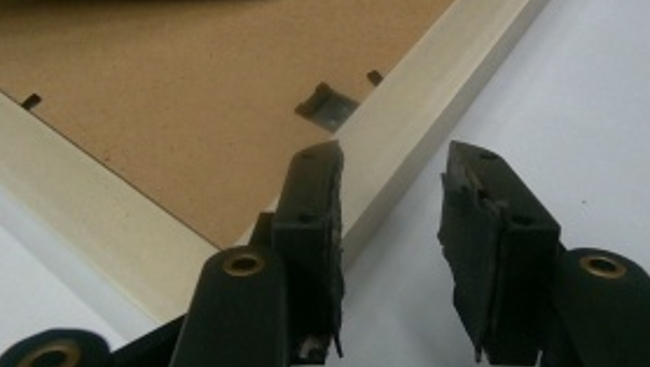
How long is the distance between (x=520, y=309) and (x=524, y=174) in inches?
3.62

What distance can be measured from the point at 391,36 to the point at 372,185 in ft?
0.214

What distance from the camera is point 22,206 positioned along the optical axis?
15.0cm

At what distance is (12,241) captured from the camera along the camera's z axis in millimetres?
166

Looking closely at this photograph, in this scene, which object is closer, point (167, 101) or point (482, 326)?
point (482, 326)

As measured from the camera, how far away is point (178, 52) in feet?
0.605

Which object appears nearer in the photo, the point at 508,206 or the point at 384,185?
the point at 508,206

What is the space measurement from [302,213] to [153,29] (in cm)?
14.7

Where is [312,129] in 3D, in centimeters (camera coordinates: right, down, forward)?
(-0.4, -1.7, 15.7)

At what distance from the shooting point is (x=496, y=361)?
0.260 feet

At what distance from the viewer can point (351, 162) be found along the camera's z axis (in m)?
0.144

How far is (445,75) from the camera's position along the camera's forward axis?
0.157 meters

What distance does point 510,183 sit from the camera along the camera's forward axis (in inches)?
3.23

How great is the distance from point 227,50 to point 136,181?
0.193 feet

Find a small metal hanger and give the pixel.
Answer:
(326, 106)

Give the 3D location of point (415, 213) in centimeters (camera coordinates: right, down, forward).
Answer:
(2.7, 0.9, 15.4)

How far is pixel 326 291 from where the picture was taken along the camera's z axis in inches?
2.97

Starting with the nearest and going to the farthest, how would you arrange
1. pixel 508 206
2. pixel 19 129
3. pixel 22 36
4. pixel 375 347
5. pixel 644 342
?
1. pixel 644 342
2. pixel 508 206
3. pixel 375 347
4. pixel 19 129
5. pixel 22 36
